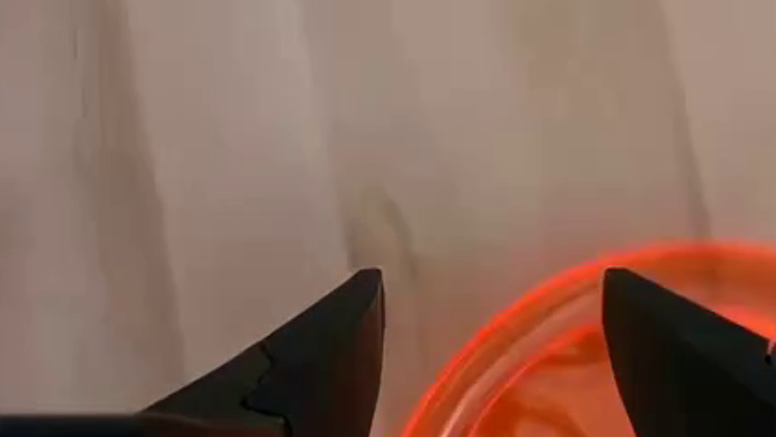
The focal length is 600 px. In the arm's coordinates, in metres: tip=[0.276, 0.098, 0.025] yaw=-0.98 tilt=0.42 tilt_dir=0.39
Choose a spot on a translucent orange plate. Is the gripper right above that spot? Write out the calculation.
Translucent orange plate: pixel (572, 425)
Spot straight below the gripper: (474, 270)
Offset right in the image ≈ 0.023 m
Offset up in the image ≈ -0.037 m
Image right, in the arm's axes = (cos(yaw), sin(yaw)) = (cos(-0.98), sin(-0.98)) = (0.557, -0.830)
Image up, in the arm's axes = (-sin(yaw), cos(yaw)) = (0.830, 0.557)
Move = offset right × image right + offset up × image up = 0.023 × (0.557, -0.830) + (-0.037) × (0.830, 0.557) = (-0.018, -0.040) m
New position = tip + move = (0.276, 0.098) + (-0.018, -0.040) = (0.258, 0.058) m
Distance to move = √((-0.018)² + (-0.040)²) = 0.044 m
Lined up (within 0.02 m)? 0.044 ≥ 0.02, so no
